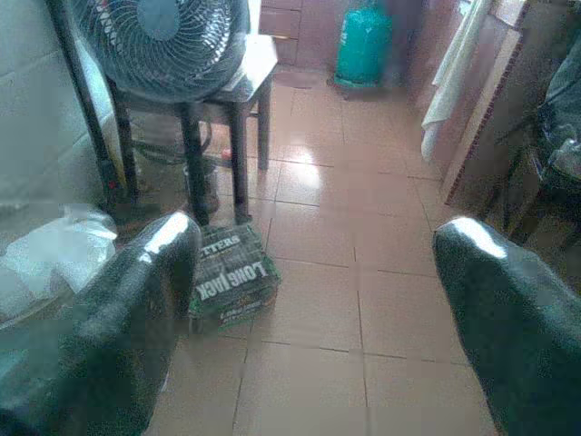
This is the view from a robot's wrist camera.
[request] Does the camera see point column 488, row 305 at a greater distance than point column 469, row 94? Answer yes or no.
[reply] no
[request] Which is further off, point column 89, row 163 or point column 287, row 218?
[reply] point column 287, row 218
[request] Depth estimate for point column 511, row 109, please. Use centimeters.
[reply] 110.3 cm
[request] Estimate how far from the lens point column 376, row 309 is. Use centimeters.
[reply] 94.5 cm
